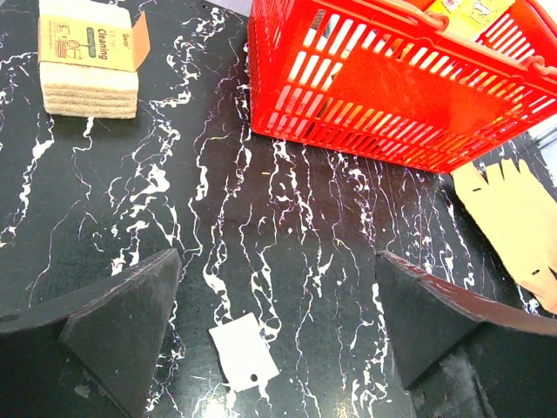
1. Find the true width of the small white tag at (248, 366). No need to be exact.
5 centimeters
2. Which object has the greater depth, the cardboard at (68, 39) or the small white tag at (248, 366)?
the cardboard
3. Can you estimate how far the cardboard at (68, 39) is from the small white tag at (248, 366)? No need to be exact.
41 centimeters
